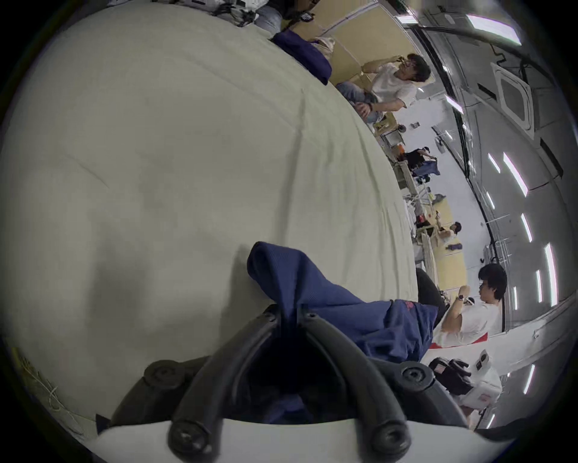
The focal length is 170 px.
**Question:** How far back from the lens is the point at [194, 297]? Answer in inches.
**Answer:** 4.6 in.

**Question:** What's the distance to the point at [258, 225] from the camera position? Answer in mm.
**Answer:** 177 mm.

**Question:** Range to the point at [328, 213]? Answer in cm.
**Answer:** 26.9 cm.

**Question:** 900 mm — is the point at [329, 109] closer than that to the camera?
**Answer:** Yes.

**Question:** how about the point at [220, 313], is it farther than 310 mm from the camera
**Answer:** No.

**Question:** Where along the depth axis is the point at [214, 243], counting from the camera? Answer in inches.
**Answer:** 5.6 in.

